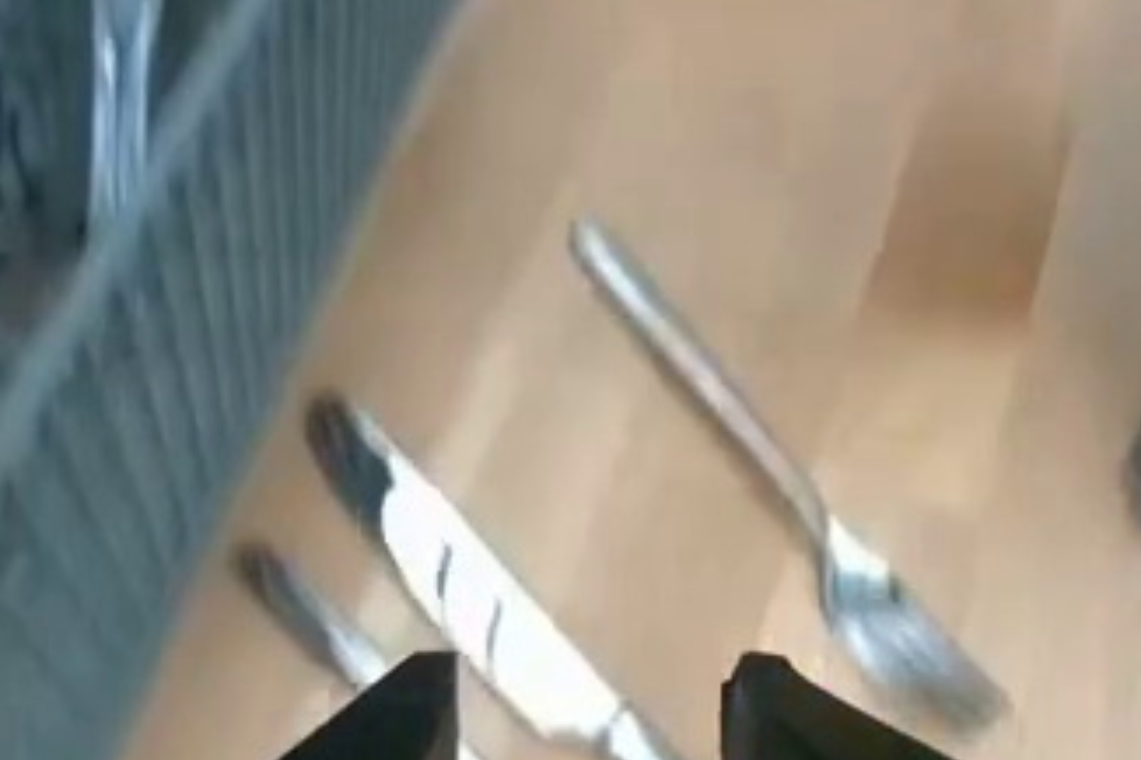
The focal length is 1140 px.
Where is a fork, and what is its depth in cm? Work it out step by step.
Position in the image: (866, 590)
Edges: (574, 258), (971, 730)
Span in pixels = sqrt((971 - 574)^2 + (730 - 258)^2) = 617 px
True span: about 16.3 cm
Distance from the camera = focal length * true span / span in pixels = 1140 * 16.3 / 617 = 30.1 cm
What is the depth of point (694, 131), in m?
0.346
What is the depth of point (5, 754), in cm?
18.6
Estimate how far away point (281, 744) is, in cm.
26.2
